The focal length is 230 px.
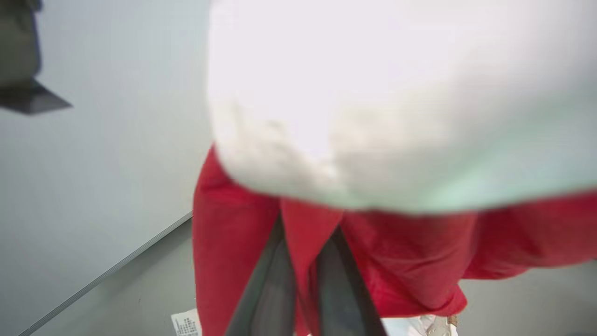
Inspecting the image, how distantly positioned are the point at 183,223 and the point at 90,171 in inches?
11.47

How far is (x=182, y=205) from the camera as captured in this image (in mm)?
566

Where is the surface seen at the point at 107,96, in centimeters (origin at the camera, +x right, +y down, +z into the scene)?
(-31.7, -11.7, 36.9)

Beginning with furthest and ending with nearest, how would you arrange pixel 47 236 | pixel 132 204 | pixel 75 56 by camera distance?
pixel 132 204
pixel 47 236
pixel 75 56

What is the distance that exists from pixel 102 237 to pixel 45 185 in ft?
0.498

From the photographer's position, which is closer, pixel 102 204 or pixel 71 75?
pixel 71 75

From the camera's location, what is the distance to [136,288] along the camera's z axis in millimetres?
506

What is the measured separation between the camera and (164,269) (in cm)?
55.5

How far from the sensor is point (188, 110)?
1.561 feet

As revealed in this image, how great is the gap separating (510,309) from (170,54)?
81.6 centimetres

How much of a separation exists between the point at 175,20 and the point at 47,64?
0.672ft

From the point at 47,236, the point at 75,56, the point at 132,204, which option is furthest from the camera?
the point at 132,204

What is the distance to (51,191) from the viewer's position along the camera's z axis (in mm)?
363

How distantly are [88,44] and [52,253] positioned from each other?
0.374 metres

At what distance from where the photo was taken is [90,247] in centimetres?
44.3

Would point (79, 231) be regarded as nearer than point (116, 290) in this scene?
Yes

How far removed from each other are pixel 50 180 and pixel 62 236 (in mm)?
114

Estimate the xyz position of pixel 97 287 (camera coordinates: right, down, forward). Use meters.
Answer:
(-0.461, 0.278, 0.504)

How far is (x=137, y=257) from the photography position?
1.881 ft

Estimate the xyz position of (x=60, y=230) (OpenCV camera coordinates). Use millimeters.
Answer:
(-428, 114, 391)

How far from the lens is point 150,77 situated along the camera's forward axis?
1.313ft

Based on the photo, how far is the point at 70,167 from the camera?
369 mm

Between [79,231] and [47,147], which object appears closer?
[47,147]
